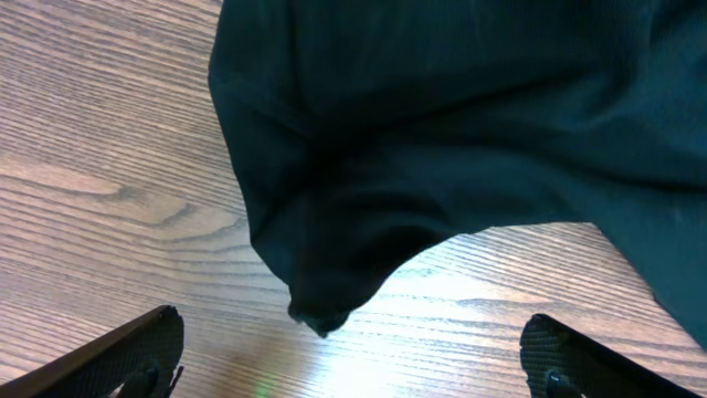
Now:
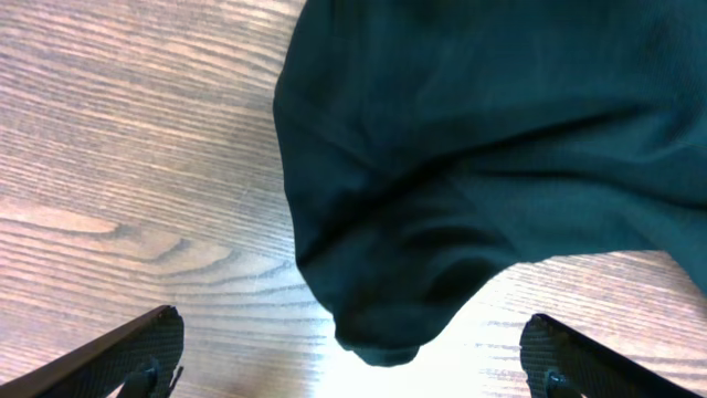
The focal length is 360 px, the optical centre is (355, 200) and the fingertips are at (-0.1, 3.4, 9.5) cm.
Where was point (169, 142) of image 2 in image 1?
[177, 100]
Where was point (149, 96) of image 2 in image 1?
[157, 50]
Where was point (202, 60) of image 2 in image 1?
[213, 12]
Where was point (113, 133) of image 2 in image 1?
[117, 88]
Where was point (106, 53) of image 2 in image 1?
[111, 1]
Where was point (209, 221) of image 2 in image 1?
[216, 186]
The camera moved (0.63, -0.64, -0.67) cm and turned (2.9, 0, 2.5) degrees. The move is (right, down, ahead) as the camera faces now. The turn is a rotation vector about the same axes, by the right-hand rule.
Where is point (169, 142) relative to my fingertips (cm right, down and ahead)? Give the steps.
Same point in image 1: (177, 100)
Lens distortion: small
Corrected for the turn = (177, 100) rotated by (-2.9, 0, -2.5) degrees = (175, 127)
Shift in y = 127 - 142 = -15 px
Pixels from centre = 127 - 200 = -73 px
Depth = (focal length * move down - pixels from centre * move ahead) / shift = (360 * (-0.64) - (-73) * (-0.67)) / (-15) = (-230.4 - 48.91) / (-15) = -279.31 / (-15) = 18.6 cm
Right of the camera = (x - centre x) * depth / focal length = (169 - 355) * 18.6 / 360 = -9.6 cm
Down from the camera = (y - centre y) * depth / focal length = (142 - 200) * 18.6 / 360 = -3.0 cm
From the fingertips = (right, down, depth) - fingertips = (-9.6, -3.0, 18.6) - (-0.1, 3.4, 9.5) = (-9.5, -6.4, 9.1) cm
Between the fingers? no
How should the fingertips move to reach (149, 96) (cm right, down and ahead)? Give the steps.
Same point in image 1: (157, 50)
Lens distortion: small
Corrected for the turn = (157, 50) rotated by (-2.9, 0, -2.5) degrees = (155, 79)
Shift in y = 79 - 96 = -17 px
Pixels from centre = 79 - 200 = -121 px
Depth = (focal length * move down - pixels from centre * move ahead) / shift = (360 * (-0.64) - (-121) * (-0.67)) / (-17) = (-230.4 - 81.07) / (-17) = -311.47 / (-17) = 18.3 cm
Right of the camera = (x - centre x) * depth / focal length = (149 - 355) * 18.3 / 360 = -10.5 cm
Down from the camera = (y - centre y) * depth / focal length = (96 - 200) * 18.3 / 360 = -5.3 cm
From the fingertips = (right, down, depth) - fingertips = (-10.5, -5.3, 18.3) - (-0.1, 3.4, 9.5) = (-10.4, -8.7, 8.8) cm
Between the fingers? no
